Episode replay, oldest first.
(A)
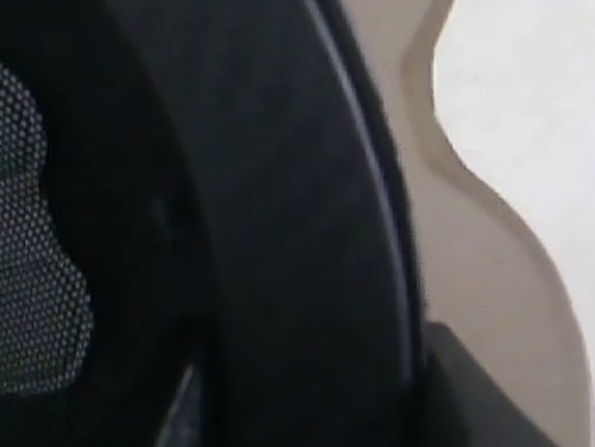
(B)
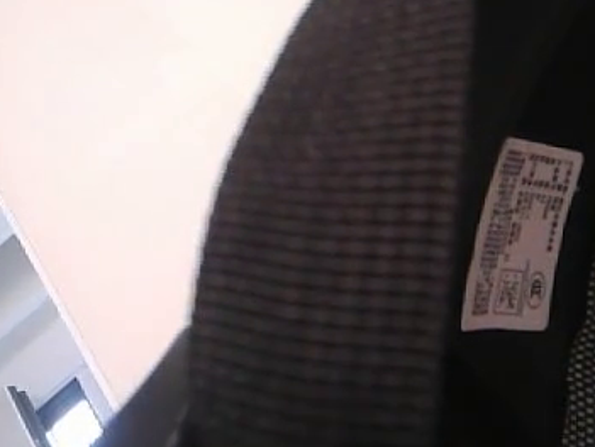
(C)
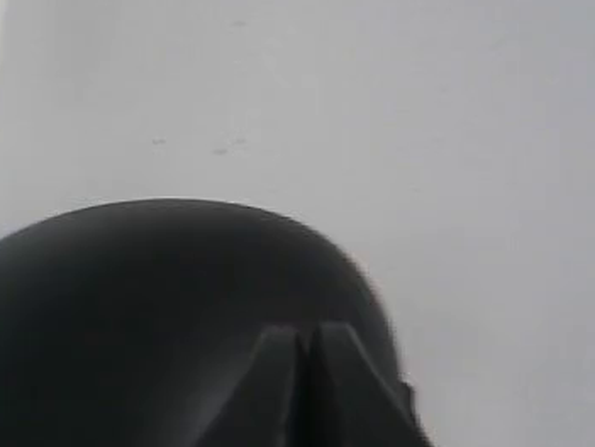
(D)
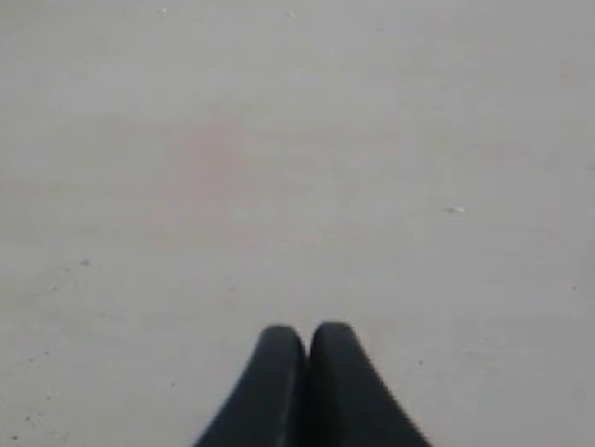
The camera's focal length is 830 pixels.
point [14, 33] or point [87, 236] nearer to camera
point [87, 236]
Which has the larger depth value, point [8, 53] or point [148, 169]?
point [8, 53]
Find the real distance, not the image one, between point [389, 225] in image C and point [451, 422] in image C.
17.8 centimeters
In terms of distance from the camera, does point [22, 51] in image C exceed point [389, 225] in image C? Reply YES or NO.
YES
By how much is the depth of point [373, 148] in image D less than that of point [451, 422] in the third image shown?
28.5 centimeters
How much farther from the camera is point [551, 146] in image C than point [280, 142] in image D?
21.1 centimeters
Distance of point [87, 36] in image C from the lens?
94.4 centimeters
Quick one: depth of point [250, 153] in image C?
83.8 centimeters
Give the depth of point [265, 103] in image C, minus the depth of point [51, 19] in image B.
-49.0 centimeters
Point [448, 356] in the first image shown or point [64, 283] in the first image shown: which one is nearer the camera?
point [448, 356] in the first image shown
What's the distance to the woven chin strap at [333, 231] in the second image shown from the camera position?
7.5 centimeters
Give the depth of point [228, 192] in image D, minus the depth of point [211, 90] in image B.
-72.1 centimeters
